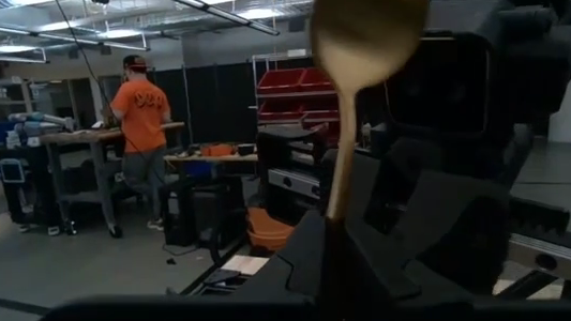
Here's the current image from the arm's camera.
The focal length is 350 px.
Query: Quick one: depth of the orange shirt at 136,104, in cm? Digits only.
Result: 306.1
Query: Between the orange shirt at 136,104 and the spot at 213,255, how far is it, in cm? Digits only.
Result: 145.6
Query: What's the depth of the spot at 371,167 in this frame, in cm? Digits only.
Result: 14.7
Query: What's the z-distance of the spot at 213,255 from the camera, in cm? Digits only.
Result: 272.3
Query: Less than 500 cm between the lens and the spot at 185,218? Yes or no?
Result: Yes
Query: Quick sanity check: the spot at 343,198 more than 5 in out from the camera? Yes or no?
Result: No
